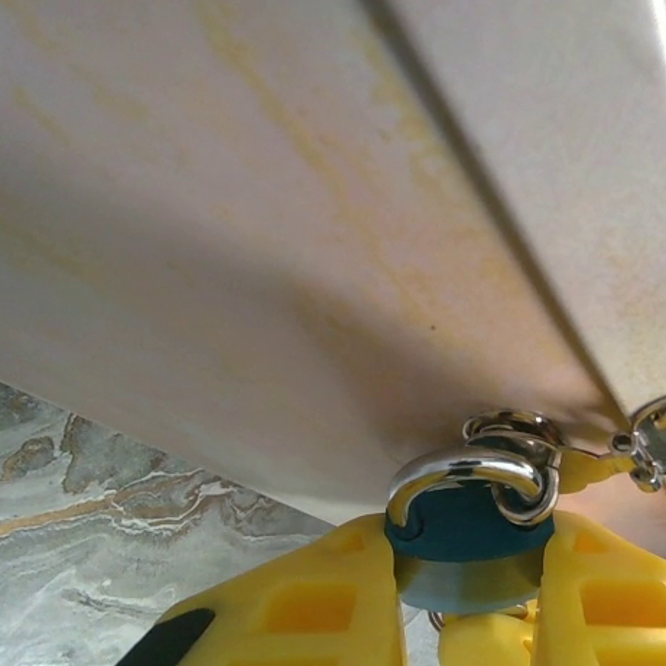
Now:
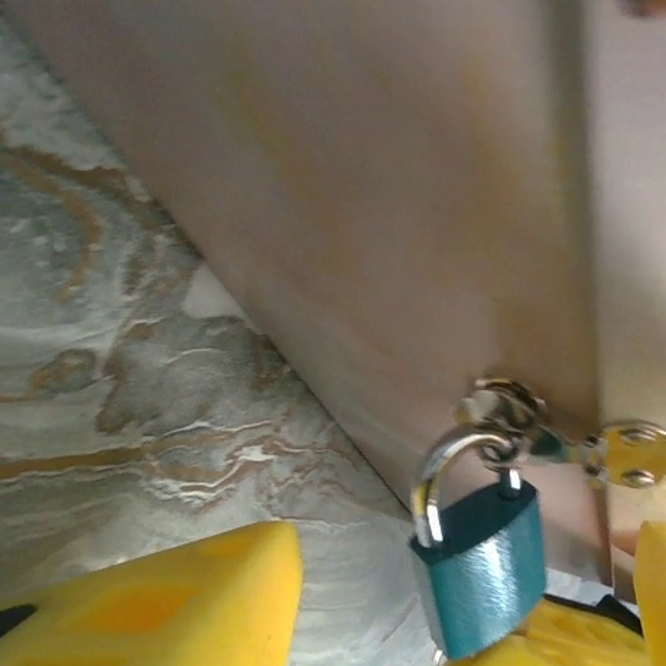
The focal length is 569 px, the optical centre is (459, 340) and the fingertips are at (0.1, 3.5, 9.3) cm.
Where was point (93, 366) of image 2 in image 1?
[52, 447]
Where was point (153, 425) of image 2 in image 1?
[112, 481]
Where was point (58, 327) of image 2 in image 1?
[18, 426]
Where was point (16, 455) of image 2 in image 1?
[4, 518]
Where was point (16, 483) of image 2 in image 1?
[8, 537]
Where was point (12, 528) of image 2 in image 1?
[12, 567]
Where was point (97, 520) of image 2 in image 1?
[79, 556]
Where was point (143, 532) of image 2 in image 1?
[122, 560]
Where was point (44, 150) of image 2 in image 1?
out of view
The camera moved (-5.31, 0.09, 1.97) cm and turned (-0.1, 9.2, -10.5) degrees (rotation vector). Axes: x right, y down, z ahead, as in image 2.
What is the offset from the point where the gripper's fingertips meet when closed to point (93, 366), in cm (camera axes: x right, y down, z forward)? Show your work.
In image 1: (52, 447)
Lens distortion: small
With the camera's turn undone = (52, 447) rotated by (0.1, -9.2, 10.5) degrees = (-121, 365)
Disparity in x = -121 - 93 = -214 px
Pixels from centre = -121 - 459 = -580 px
Depth = (focal length × move right - pixels from centre × move ahead) / disparity = (569 × (-5.31) - (-580) × 1.97) / (-214) = (-3021.39 - (-1142.6)) / (-214) = -1878.79 / (-214) = 8.8 cm
Right of the camera = (x - centre x) × depth / focal length = (93 - 459) × 8.8 / 569 = -5.7 cm
Down from the camera = (y - centre y) × depth / focal length = (366 - 340) × 8.8 / 569 = 0.4 cm
From the fingertips = (right, down, depth) - fingertips = (-5.7, 0.4, 8.8) - (0.1, 3.5, 9.3) = (-5.8, -3.1, -0.5) cm
Between the fingers? no
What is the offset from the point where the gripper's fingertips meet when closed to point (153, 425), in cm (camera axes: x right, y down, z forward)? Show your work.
In image 1: (112, 481)
Lens distortion: small
With the camera's turn undone = (112, 481) rotated by (0.1, -9.2, 10.5) degrees = (-51, 415)
Disparity in x = -51 - 153 = -204 px
Pixels from centre = -51 - 459 = -510 px
Depth = (focal length × move right - pixels from centre × move ahead) / disparity = (569 × (-5.31) - (-510) × 1.97) / (-204) = (-3021.39 - (-1004.7)) / (-204) = -2016.69 / (-204) = 9.9 cm
Right of the camera = (x - centre x) × depth / focal length = (153 - 459) × 9.9 / 569 = -5.3 cm
Down from the camera = (y - centre y) × depth / focal length = (425 - 340) × 9.9 / 569 = 1.5 cm
From the fingertips = (right, down, depth) - fingertips = (-5.3, 1.5, 9.9) - (0.1, 3.5, 9.3) = (-5.4, -2.0, 0.6) cm
Between the fingers? no
